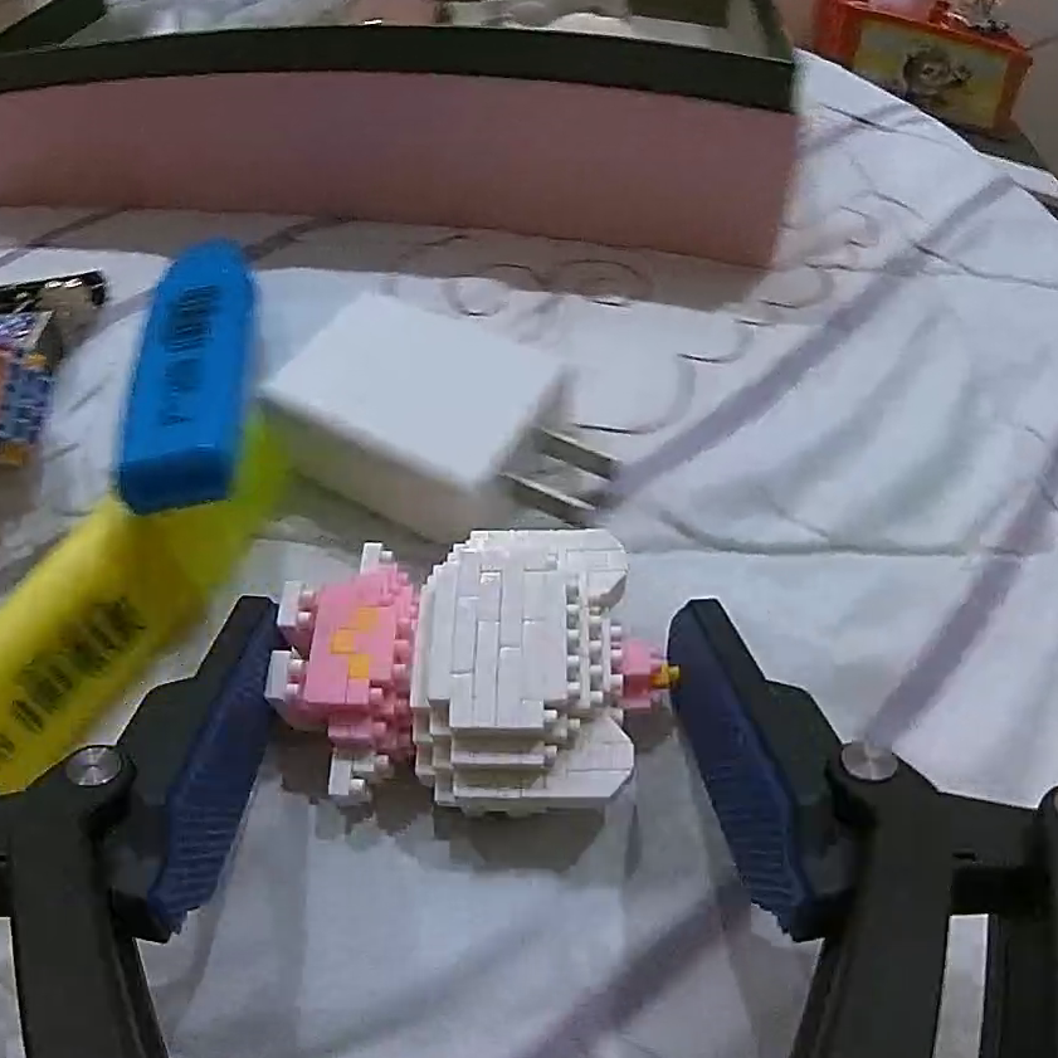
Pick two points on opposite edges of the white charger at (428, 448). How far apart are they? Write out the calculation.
Real size ≈ 4.1 cm
Edges: (393, 520), (487, 329)
Size in pixels = √((487 − 393)² + (520 − 329)²) = 213 px
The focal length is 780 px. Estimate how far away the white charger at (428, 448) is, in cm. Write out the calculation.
Depth = focal length × real size ÷ size in pixels = 780 × 4.1 ÷ 213 = 15.0 cm
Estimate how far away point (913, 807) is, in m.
0.063
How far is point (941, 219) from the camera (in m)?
0.210
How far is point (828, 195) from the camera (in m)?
0.220
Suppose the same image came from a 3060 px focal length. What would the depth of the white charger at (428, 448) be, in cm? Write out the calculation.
Depth = focal length × real size ÷ size in pixels = 3060 × 4.1 ÷ 213 = 58.9 cm
